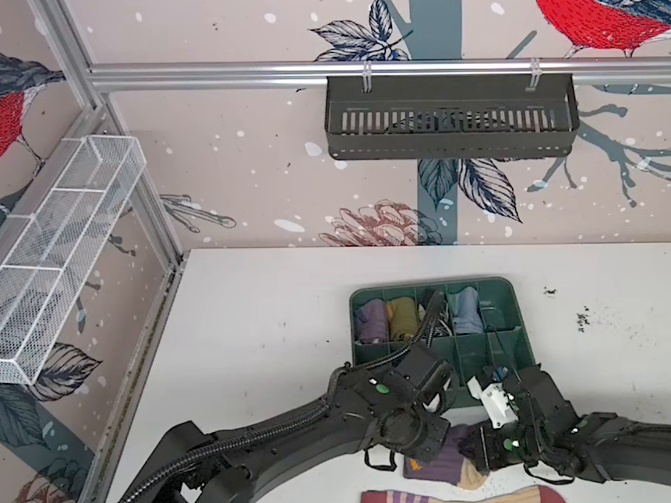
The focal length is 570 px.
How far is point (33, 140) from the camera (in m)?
0.834
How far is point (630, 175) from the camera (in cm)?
113.5
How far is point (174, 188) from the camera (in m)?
1.133
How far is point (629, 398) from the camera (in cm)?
100.4
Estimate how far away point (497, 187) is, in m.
1.159
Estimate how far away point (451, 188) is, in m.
1.158
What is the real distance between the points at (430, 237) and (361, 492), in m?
0.582
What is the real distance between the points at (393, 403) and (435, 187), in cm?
63.0
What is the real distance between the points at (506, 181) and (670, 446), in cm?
70.9
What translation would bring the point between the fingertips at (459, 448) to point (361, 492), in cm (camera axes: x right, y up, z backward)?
-15.5, -6.3, 2.0
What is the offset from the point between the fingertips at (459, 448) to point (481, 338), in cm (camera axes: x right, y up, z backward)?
4.8, 16.9, -10.8
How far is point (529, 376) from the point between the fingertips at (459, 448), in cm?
23.1
